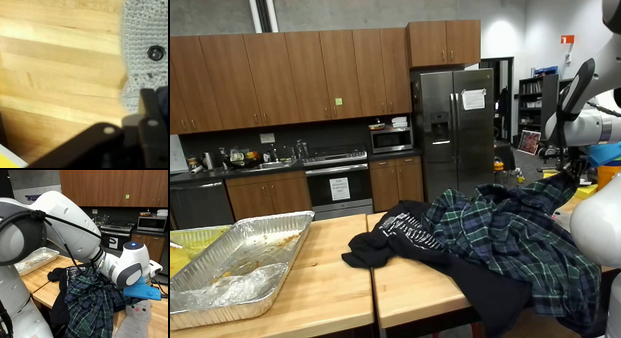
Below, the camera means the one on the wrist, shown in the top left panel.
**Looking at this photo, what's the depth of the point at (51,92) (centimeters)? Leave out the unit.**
43

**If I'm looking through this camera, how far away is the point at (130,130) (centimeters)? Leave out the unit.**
13

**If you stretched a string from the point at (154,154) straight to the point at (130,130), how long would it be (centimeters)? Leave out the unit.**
3

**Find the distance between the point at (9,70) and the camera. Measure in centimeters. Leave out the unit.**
42

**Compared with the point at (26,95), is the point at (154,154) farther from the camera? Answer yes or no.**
No

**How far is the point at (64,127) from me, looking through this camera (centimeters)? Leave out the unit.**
47

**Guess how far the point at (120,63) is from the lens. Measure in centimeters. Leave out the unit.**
36

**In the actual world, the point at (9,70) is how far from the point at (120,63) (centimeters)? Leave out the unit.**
16

